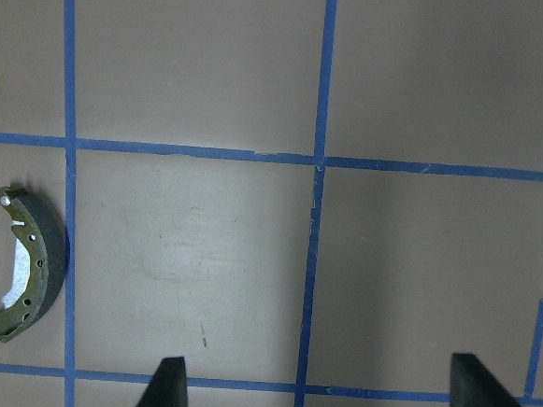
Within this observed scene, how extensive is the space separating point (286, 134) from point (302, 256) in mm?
121

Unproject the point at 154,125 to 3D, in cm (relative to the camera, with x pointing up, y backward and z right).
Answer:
(7.5, -41.8, -11.1)

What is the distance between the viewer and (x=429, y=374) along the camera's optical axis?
0.45 meters

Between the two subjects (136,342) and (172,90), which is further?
(136,342)

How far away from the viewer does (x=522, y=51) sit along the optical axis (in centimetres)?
40.0

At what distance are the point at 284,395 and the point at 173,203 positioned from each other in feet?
0.76

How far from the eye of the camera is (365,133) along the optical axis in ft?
1.36

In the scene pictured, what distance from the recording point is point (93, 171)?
425mm

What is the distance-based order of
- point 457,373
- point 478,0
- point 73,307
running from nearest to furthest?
point 457,373, point 478,0, point 73,307

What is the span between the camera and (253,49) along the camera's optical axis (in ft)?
1.33

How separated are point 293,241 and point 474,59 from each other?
0.794ft

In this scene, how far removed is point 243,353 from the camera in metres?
0.45

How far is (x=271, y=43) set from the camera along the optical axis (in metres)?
0.41

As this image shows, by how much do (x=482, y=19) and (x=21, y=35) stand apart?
42.8 centimetres

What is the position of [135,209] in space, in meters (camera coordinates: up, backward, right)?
(-0.006, -0.430, -0.133)

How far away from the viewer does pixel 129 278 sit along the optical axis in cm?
44.0

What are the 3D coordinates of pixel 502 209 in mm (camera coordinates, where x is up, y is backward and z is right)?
(-6, -421, 227)

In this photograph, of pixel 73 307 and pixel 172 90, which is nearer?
pixel 172 90

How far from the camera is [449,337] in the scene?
44.0 cm

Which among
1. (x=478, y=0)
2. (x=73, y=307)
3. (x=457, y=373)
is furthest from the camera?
(x=73, y=307)

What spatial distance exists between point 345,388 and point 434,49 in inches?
13.79

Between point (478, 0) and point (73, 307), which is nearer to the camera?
point (478, 0)

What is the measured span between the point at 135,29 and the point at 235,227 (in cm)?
20.7
